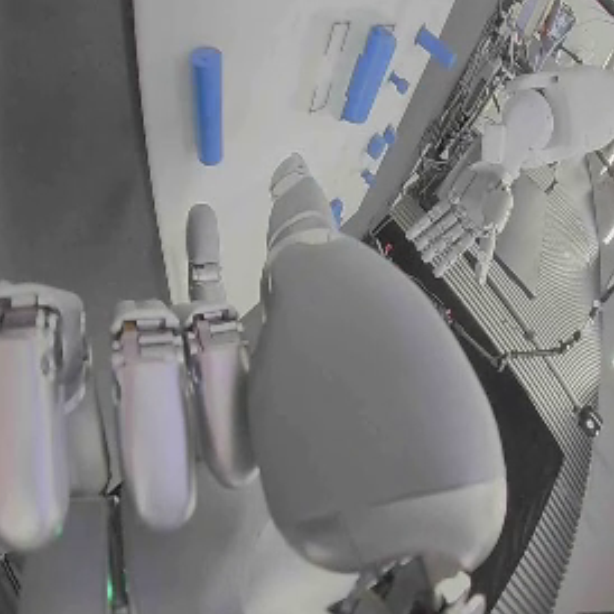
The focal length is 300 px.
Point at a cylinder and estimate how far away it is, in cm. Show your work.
Position in the image: (207, 104)
Opposite edges: (205, 47), (210, 164)
Span in the image = sqrt((210 - 205)^2 + (164 - 47)^2) = 117 px
True span ≈ 5.0 cm
Depth = focal length * true span / span in the image = 300 * 5.0 / 117 = 12.8 cm
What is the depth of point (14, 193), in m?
0.095
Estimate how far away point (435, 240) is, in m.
0.497
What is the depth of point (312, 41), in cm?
17.1
